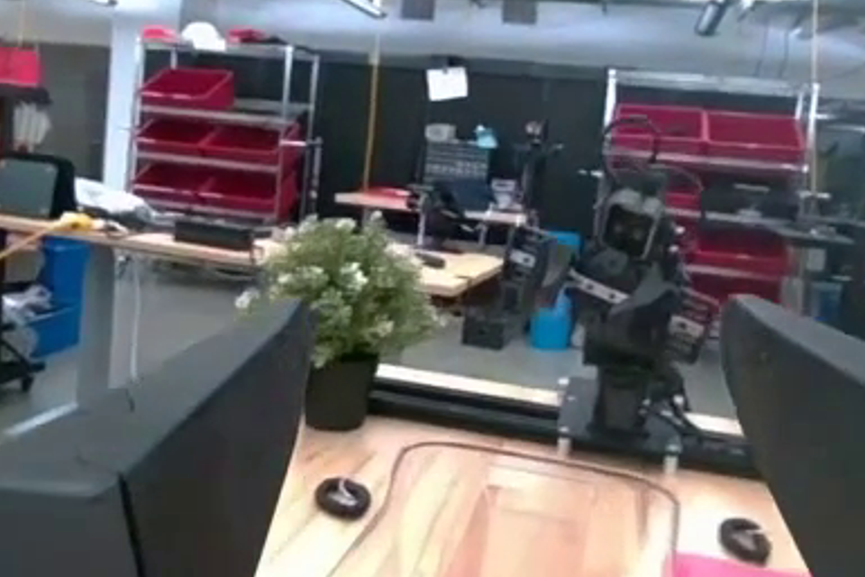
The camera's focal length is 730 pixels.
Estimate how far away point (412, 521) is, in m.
0.596
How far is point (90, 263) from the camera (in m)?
3.167
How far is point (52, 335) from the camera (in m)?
3.439
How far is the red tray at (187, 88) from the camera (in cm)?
496.4
